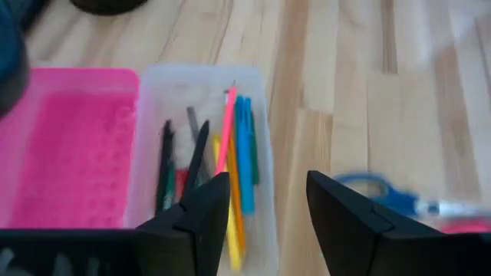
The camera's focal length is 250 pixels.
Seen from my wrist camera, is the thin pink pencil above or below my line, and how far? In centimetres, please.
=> A correction of 1.0 centimeters up.
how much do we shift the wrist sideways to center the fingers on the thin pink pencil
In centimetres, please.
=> That's 2.8 centimeters left.
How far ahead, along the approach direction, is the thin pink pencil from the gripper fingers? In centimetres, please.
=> 19.5 centimeters ahead.
